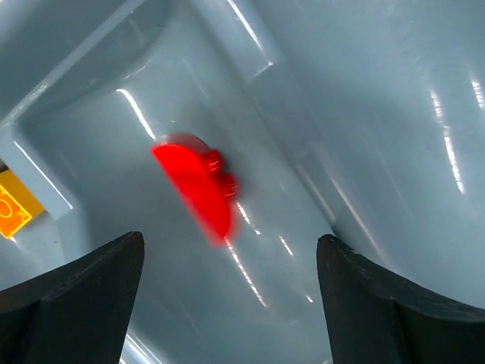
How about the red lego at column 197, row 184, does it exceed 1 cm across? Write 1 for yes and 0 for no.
1

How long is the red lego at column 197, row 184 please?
about 5.8 cm

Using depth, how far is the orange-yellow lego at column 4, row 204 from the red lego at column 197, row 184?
about 12.3 cm

